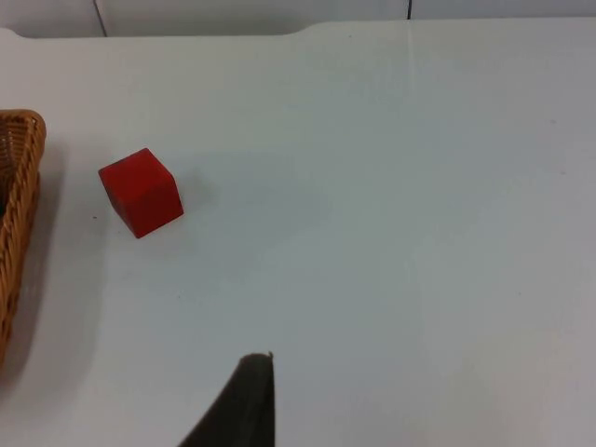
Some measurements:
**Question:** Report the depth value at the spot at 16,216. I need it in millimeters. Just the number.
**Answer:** 453

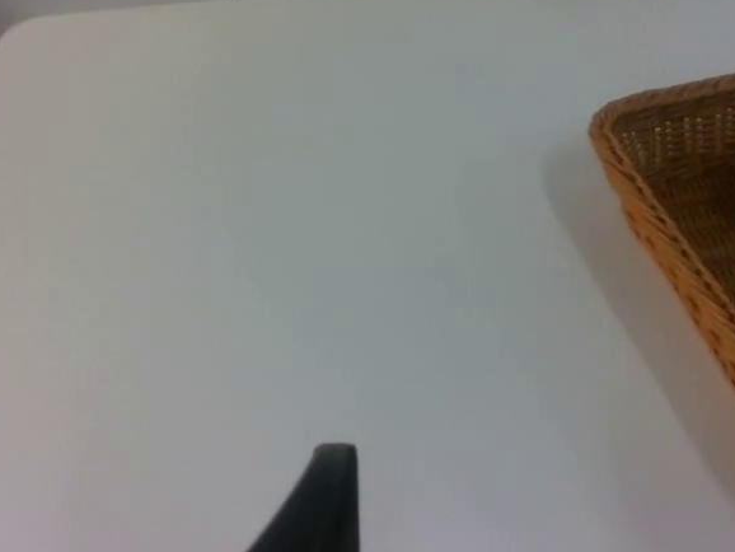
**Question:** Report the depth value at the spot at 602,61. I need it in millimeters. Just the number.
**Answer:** 647

